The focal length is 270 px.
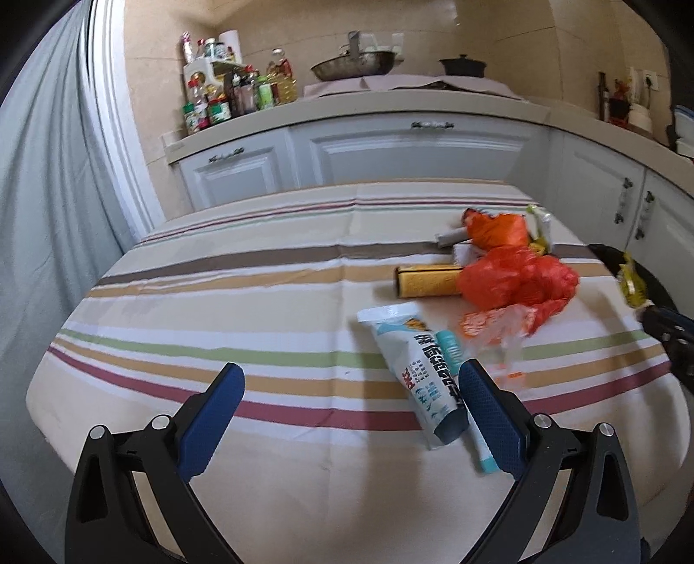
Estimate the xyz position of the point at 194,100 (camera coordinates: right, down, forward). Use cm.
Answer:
(-50.9, -62.0, 58.3)

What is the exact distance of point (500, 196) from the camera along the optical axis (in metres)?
0.359

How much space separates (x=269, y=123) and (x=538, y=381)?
0.782 m

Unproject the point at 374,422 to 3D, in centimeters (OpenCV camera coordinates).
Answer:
(1.3, 7.1, 13.1)

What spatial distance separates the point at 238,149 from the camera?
2.113ft

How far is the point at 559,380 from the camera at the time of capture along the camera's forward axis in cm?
12.5

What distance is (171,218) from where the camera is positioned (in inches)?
27.21

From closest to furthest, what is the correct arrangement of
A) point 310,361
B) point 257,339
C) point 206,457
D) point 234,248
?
point 206,457 → point 310,361 → point 257,339 → point 234,248

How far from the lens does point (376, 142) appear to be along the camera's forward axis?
65.5 cm

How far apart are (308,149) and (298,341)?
2.166 ft

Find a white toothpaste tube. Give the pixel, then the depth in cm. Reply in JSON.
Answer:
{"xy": [417, 369], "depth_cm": 12.5}

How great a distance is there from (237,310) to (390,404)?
0.152 metres

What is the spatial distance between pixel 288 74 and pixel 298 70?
172mm

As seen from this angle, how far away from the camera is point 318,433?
129mm

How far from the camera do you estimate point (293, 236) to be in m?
0.315

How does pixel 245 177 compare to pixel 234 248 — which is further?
pixel 245 177

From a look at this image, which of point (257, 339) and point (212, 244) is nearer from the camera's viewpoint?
point (257, 339)

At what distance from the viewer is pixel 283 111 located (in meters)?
0.582
